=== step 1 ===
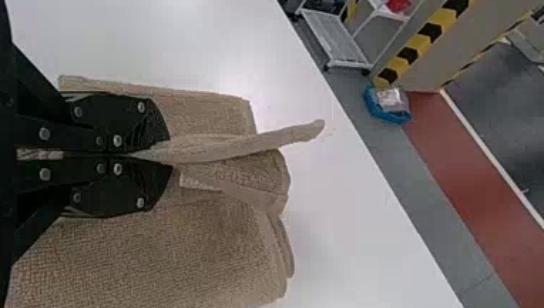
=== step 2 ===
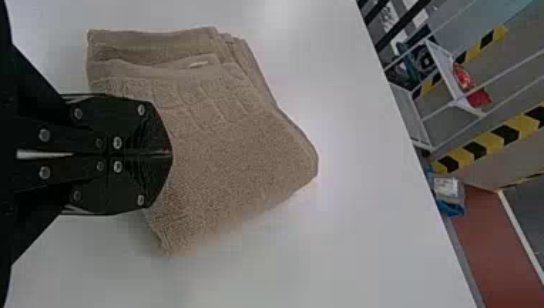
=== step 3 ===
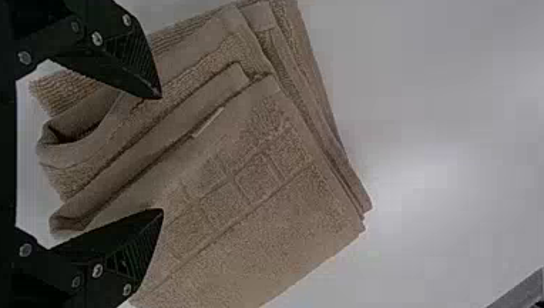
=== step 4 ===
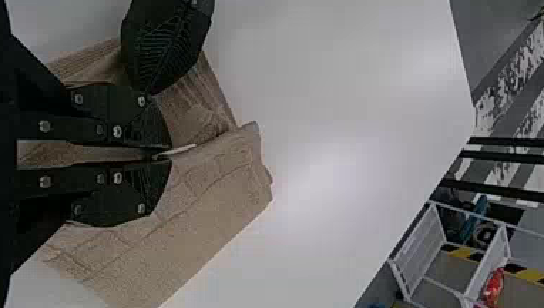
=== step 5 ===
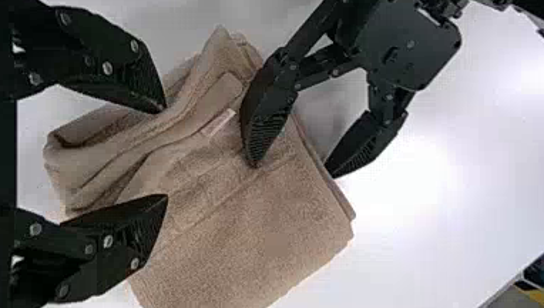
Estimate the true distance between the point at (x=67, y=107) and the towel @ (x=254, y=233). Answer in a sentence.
Between the point at (x=67, y=107) and the towel @ (x=254, y=233), the distance is 16.8 centimetres.
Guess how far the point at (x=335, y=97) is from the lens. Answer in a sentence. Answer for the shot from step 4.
The image puts the point at (x=335, y=97) at a depth of 42.7 centimetres.
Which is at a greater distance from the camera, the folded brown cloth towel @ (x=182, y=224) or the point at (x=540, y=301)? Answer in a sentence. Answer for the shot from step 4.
From the camera's viewpoint, the farther of the folded brown cloth towel @ (x=182, y=224) and the point at (x=540, y=301) is the point at (x=540, y=301).
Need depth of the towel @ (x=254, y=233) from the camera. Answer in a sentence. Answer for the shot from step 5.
The distance from the camera to the towel @ (x=254, y=233) is 25.9 centimetres.
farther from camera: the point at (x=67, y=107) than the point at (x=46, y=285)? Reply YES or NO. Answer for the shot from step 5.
YES.
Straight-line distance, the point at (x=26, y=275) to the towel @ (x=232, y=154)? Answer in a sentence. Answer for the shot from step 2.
The estimated distance from the towel @ (x=232, y=154) to the point at (x=26, y=275) is 17.0 centimetres.
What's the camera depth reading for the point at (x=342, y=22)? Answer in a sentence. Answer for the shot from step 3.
From the lens, the point at (x=342, y=22) is about 24.7 centimetres away.
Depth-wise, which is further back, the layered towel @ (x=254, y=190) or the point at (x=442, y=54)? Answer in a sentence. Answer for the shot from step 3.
When the layered towel @ (x=254, y=190) and the point at (x=442, y=54) are compared by camera distance, the farther is the point at (x=442, y=54).
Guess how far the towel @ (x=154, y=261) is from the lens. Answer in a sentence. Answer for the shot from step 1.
The image puts the towel @ (x=154, y=261) at a depth of 22.3 centimetres.
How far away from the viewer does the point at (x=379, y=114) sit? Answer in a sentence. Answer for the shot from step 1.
From where the picture was taken, the point at (x=379, y=114) is about 199.1 centimetres away.
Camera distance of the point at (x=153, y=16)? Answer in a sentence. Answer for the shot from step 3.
The distance between the camera and the point at (x=153, y=16) comes out to 20.5 centimetres.
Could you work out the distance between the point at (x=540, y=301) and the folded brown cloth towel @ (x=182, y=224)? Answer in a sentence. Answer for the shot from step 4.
The 3D distance between the point at (x=540, y=301) and the folded brown cloth towel @ (x=182, y=224) comes to 225.8 centimetres.
